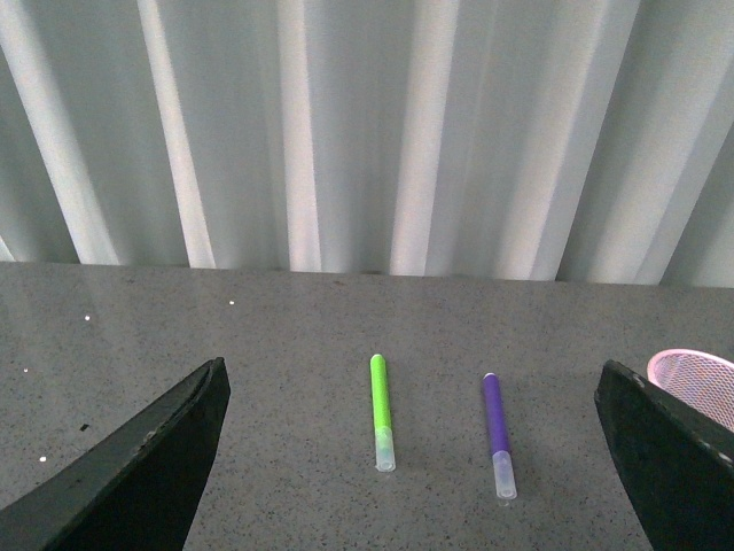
Query: The purple pen: lateral and vertical shift needed to align the TCP?
A. right by 115 mm; down by 258 mm B. right by 115 mm; up by 258 mm C. left by 115 mm; up by 258 mm D. left by 115 mm; down by 258 mm
Result: A. right by 115 mm; down by 258 mm
